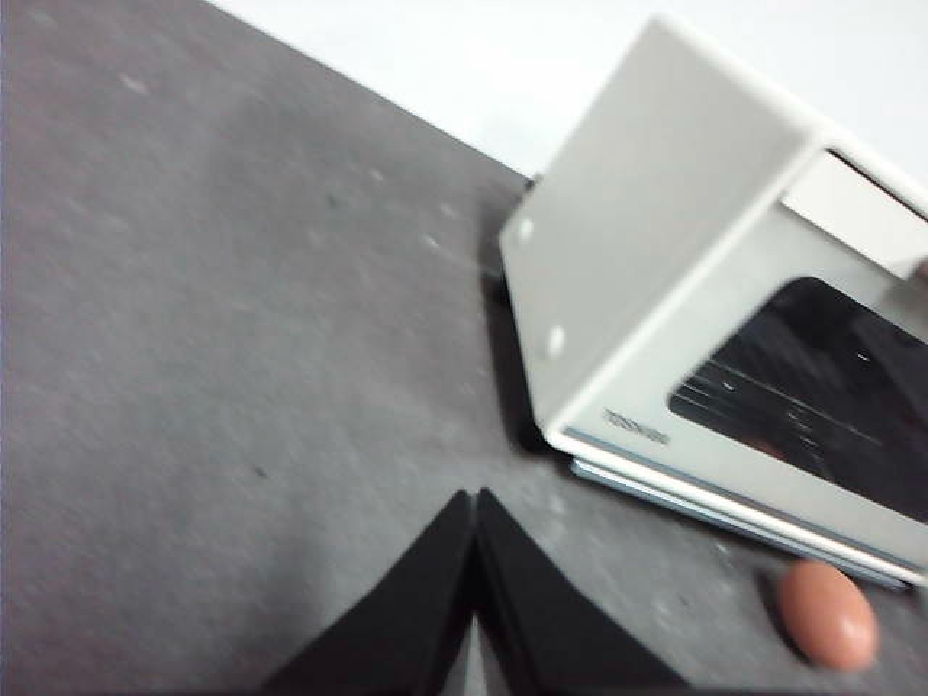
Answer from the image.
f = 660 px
Input: The egg @ (830, 616), left of the hand or right of it? Reply in plain English.
Output: With the gripper as reference, the egg @ (830, 616) sits to the right.
Input: In the wrist cam view, is the egg @ (830, 616) up or down from where the gripper points, and by how much? Reply in plain English.
Output: To line the gripper up with the egg @ (830, 616) in its own frame, it must move 18.0cm down.
Input: Give the along-axis distance from the fingertip plane to the egg @ (830, 616). Reply in plain English.
Output: Along the tool axis, the egg @ (830, 616) sits beyond the tool tip by 16.9cm.
